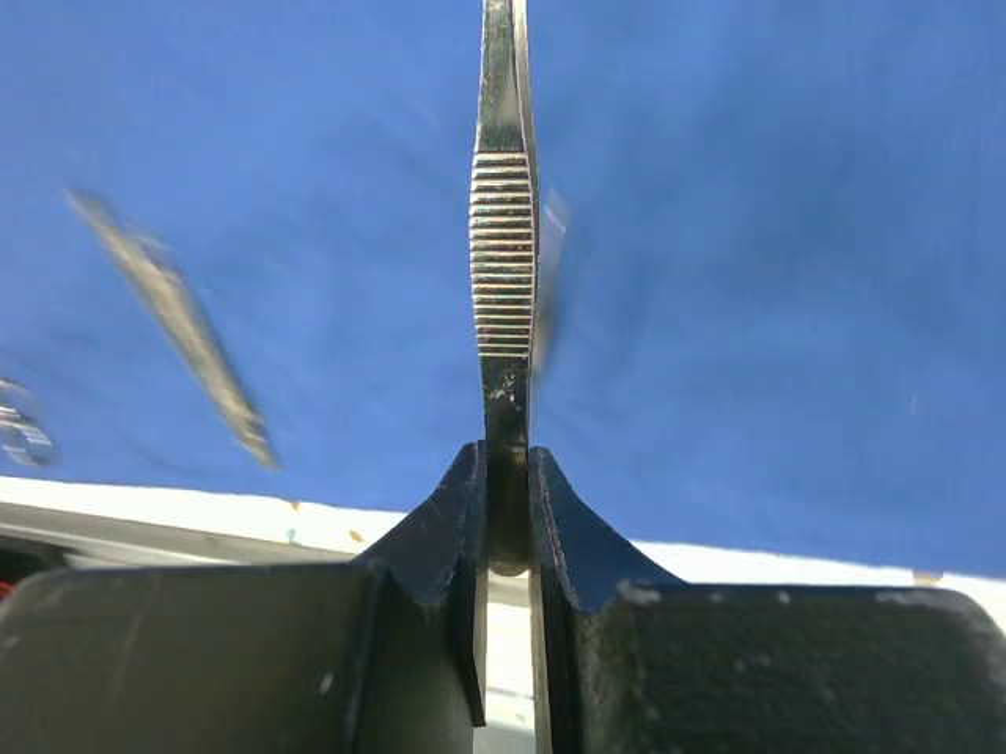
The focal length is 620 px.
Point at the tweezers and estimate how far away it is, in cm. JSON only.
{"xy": [505, 165], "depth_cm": 11.4}
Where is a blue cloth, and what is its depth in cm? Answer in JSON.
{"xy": [777, 377], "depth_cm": 19.9}
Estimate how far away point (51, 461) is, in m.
0.360
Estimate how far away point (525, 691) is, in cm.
32.3
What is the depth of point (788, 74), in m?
0.158
